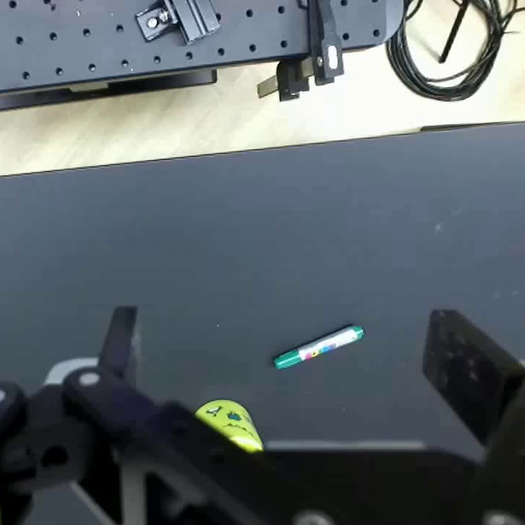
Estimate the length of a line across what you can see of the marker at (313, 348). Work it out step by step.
Real size: about 12.1 cm
Endpoints: (275, 364), (362, 329)
Apparent size = sqrt((362 - 275)^2 + (364 - 329)^2) = 94 px
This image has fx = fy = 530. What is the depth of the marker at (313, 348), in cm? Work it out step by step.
Distance from the camera = focal length * real size / apparent size = 530 * 12.1 / 94 = 68.2 cm
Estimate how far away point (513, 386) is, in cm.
12.2
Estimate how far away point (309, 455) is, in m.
0.097
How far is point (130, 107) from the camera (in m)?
1.341
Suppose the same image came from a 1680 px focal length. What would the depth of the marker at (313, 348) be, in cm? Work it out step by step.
Distance from the camera = focal length * real size / apparent size = 1680 * 12.1 / 94 = 216.3 cm
